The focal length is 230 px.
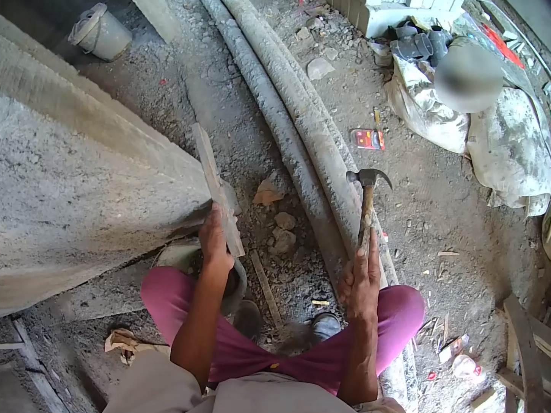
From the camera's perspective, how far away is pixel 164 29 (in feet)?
2.81

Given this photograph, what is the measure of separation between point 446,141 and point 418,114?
0.15 m

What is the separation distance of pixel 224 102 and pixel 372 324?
91.7cm

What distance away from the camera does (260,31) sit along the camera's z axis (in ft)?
2.26

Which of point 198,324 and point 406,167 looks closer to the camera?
point 198,324

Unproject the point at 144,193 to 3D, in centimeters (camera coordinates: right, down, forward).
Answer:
(-19.8, -2.0, 31.4)

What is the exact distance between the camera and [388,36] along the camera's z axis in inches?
31.56

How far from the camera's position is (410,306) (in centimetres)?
33.7

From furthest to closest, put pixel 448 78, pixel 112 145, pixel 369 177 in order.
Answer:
pixel 448 78 > pixel 369 177 > pixel 112 145

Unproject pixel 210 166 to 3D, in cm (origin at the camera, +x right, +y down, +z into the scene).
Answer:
(-14.3, -9.0, 50.2)

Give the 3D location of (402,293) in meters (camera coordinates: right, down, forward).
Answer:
(0.232, 0.155, 0.356)

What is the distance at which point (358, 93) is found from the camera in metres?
0.83

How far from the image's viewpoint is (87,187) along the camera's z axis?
0.699 feet

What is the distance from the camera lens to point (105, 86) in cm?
105.3

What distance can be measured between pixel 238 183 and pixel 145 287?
1.581ft

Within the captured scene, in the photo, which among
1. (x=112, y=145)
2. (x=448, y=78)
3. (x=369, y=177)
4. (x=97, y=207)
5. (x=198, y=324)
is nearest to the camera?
(x=112, y=145)

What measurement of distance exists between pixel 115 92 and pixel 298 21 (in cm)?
109.7

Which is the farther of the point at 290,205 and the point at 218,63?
the point at 218,63

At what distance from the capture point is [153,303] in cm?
39.0

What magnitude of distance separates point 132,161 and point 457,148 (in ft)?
3.35

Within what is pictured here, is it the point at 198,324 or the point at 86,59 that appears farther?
the point at 86,59

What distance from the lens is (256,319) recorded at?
68.1 centimetres

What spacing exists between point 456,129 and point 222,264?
89.3 centimetres
